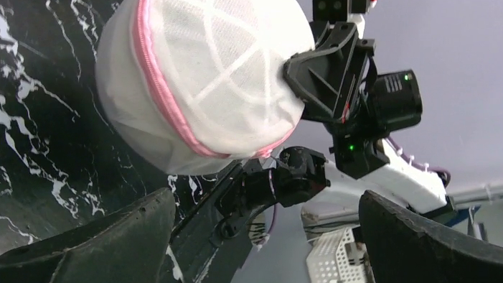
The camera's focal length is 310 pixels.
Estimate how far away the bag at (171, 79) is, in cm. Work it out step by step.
Actual size ≈ 12.6 cm
Edge pixels: (96, 79), (283, 79)
Size in the image = 283 - 96 = 187 px
Distance = focal length × actual size / size in the image = 310 × 12.6 / 187 = 20.9 cm
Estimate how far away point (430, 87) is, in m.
0.677
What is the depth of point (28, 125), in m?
0.246
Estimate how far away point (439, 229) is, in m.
0.094
